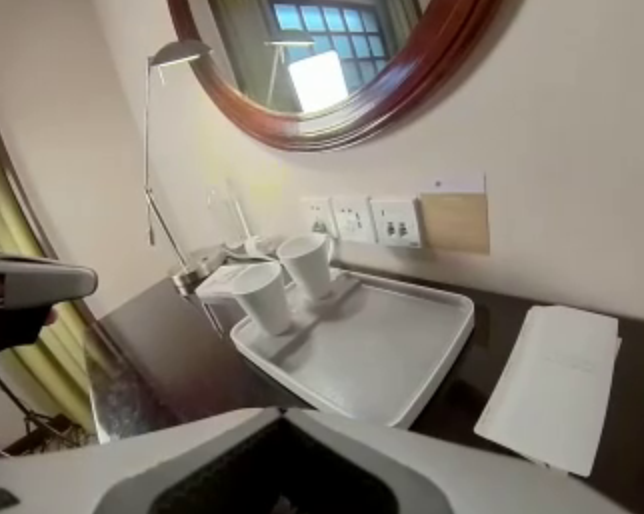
distance camera to the cups at <263, 299> (m):
0.425
the point at <107, 249> or the point at <197, 57> farther away:
point at <107, 249>
camera distance the point at <67, 79> minus the point at <241, 91> (m):
0.325
the point at <179, 141> to the cups at <263, 299> straight line (m):
0.837
the point at <75, 37> depth estimate (m):
0.901
line length the point at <241, 91> to the point at <75, 37> (m):
1.143
the point at <67, 79>–the point at <107, 249> distance (m):
0.801
